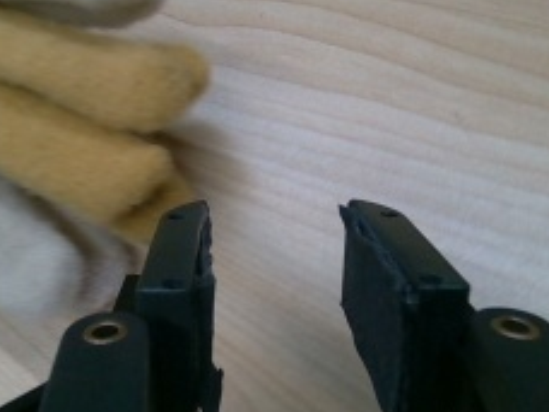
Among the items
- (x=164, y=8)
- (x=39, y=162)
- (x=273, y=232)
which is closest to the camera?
(x=39, y=162)

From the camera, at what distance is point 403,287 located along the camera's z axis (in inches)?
2.85

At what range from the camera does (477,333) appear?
0.225 ft

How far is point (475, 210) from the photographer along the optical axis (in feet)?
0.466

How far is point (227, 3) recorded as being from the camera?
0.622 feet

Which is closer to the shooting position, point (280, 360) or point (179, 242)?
point (179, 242)

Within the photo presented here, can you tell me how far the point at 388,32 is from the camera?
0.173 meters

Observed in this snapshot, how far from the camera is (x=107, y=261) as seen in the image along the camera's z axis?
145 millimetres

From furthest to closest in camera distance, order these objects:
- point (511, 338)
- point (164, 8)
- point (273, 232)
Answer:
point (164, 8), point (273, 232), point (511, 338)

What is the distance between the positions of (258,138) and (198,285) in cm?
9.3

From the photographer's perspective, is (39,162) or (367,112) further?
(367,112)

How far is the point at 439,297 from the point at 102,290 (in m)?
0.102

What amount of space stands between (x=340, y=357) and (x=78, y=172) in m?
0.078

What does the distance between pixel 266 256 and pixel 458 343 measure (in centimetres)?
7.6

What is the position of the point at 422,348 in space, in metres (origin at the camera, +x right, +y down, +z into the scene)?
(0.020, 0.019, 0.072)

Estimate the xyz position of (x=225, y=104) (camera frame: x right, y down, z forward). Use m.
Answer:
(-0.016, -0.033, 0.169)

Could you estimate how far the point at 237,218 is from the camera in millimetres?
150

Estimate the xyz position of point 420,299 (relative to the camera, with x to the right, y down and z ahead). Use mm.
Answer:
(19, 12, 70)

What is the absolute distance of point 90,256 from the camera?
144 mm

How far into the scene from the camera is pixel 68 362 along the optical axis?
0.198ft

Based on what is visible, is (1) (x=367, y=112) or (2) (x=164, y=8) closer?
(1) (x=367, y=112)

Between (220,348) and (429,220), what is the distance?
0.212 feet

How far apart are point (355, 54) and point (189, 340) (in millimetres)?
126
